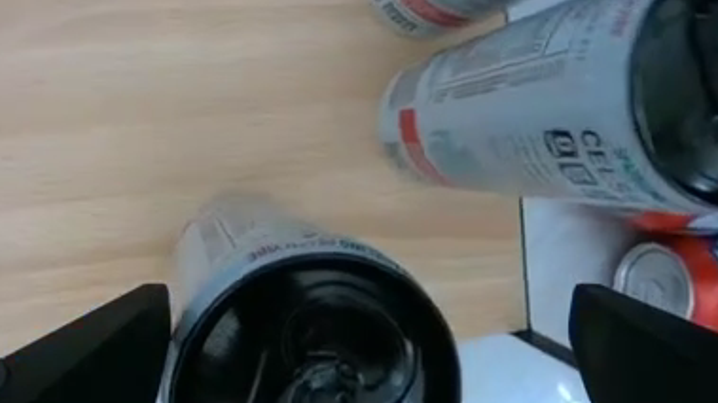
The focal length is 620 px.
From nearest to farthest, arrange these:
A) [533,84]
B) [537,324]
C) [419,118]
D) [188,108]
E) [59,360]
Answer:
[59,360]
[533,84]
[419,118]
[188,108]
[537,324]

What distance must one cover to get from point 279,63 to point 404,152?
65mm

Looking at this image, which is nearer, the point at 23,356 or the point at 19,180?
the point at 23,356

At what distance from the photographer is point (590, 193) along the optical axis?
155 millimetres

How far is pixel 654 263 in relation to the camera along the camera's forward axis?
1.102 feet

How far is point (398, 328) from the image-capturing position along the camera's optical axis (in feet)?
0.362

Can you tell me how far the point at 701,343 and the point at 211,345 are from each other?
0.073 meters

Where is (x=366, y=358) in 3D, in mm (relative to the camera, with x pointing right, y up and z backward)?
(1, -28, -109)

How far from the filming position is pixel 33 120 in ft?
0.752

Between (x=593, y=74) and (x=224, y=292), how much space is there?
90 mm

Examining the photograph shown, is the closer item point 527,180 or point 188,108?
point 527,180

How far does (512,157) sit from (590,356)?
79 mm

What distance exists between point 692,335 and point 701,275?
0.258 meters

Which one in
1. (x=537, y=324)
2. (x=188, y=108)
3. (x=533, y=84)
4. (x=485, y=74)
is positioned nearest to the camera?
(x=533, y=84)

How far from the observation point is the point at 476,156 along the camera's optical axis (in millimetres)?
191

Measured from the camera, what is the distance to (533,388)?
361mm

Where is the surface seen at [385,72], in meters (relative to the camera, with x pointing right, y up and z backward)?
(0.011, 0.056, -0.271)

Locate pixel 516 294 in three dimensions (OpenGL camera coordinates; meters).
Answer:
(0.074, -0.044, -0.299)

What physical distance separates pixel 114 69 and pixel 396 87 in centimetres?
11.4

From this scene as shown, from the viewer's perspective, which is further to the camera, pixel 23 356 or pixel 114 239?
pixel 114 239

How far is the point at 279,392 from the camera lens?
0.345 ft

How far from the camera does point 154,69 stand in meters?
0.241

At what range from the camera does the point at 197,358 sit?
103 millimetres
